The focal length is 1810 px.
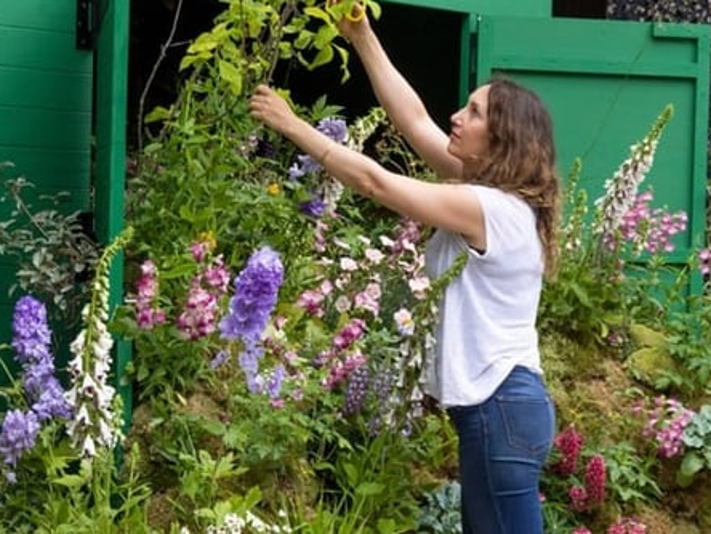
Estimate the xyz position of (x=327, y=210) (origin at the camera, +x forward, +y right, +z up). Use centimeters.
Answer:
(531, -8, 16)

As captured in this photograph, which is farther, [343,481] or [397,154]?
[397,154]

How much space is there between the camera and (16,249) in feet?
16.0

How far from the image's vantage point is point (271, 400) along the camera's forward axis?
15.0ft

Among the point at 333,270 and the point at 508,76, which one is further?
the point at 508,76

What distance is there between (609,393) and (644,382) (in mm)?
194

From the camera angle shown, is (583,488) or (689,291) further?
(689,291)

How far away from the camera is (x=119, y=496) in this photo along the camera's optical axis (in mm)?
4537

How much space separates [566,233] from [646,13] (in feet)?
7.04

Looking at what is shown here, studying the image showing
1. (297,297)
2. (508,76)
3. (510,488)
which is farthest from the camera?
(508,76)

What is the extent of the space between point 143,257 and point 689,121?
94.3 inches

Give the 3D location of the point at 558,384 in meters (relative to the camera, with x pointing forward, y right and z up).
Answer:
(5.73, 0.64, -0.37)

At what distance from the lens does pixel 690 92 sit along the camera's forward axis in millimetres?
6602

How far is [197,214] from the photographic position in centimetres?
491

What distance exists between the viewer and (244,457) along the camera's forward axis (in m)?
4.55

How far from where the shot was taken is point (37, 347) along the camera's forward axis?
4.05m

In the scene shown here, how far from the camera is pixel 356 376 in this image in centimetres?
491

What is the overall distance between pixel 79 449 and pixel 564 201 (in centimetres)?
262

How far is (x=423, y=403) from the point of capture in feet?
16.8

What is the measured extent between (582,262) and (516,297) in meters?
1.72

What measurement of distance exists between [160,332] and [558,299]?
64.3 inches

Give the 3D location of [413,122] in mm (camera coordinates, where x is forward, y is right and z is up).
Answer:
(4665, 151, 372)

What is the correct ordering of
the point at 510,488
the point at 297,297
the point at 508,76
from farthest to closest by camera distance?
the point at 508,76
the point at 297,297
the point at 510,488
